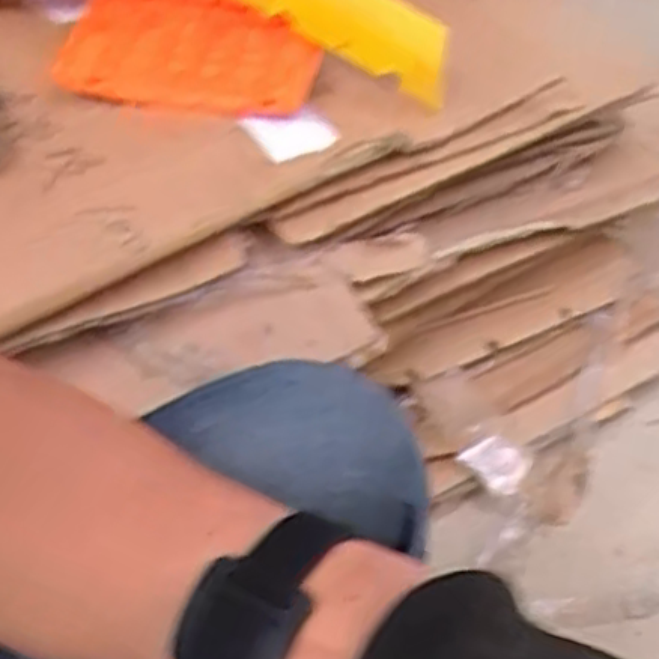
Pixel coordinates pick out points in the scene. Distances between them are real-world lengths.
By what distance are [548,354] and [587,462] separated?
14.4 centimetres

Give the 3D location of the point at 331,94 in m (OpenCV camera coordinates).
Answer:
(0.004, -0.244, 0.974)

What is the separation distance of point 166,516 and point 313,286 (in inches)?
23.88

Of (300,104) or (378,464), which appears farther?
(300,104)

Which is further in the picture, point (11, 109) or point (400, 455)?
point (11, 109)

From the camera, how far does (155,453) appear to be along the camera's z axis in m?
0.317

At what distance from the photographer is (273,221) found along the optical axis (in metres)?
0.877

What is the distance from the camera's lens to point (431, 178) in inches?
36.41

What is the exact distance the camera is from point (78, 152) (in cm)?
89.0

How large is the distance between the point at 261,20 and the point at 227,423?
728mm

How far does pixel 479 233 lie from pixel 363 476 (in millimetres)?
643

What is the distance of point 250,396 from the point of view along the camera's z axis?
0.370m

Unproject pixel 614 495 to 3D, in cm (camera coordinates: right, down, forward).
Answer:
(30.2, 17.6, 94.0)

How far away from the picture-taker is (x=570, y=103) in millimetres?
974

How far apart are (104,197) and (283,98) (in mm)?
241

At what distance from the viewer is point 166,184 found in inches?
33.39

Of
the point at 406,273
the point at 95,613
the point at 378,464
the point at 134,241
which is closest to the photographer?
the point at 95,613

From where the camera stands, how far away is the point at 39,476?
302 mm

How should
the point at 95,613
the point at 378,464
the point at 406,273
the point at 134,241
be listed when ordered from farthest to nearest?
the point at 406,273 → the point at 134,241 → the point at 378,464 → the point at 95,613

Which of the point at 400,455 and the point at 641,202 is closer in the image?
the point at 400,455

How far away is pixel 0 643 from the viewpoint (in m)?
0.311

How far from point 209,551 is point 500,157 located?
2.478ft

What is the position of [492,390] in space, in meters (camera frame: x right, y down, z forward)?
(0.185, 0.069, 1.026)
